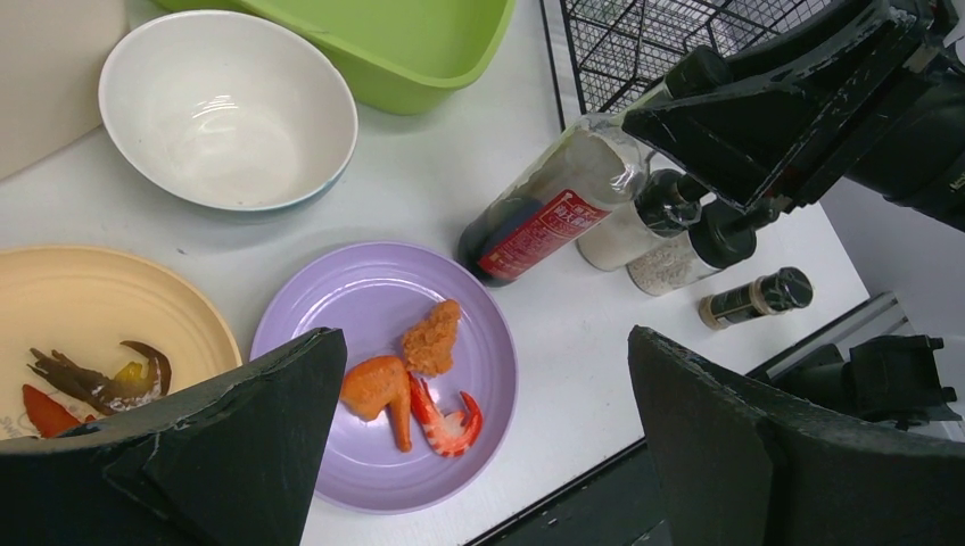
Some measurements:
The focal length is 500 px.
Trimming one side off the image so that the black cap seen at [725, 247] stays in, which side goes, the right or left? left
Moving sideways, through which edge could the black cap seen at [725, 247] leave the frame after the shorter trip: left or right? right
